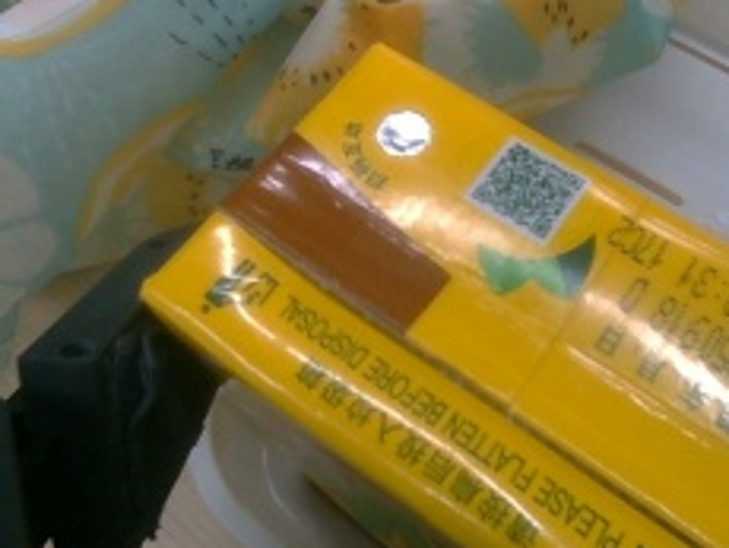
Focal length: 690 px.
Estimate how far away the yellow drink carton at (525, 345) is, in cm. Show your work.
True span ≈ 3.9 cm
Endpoints: (424, 523), (619, 182)
Apparent span = √((619 - 424)² + (523 - 182)²) = 393 px
Distance = focal length · true span / apparent span = 690 · 3.9 / 393 = 6.8 cm
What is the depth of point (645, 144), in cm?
20.9
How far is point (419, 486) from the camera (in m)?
0.061
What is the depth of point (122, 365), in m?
0.067
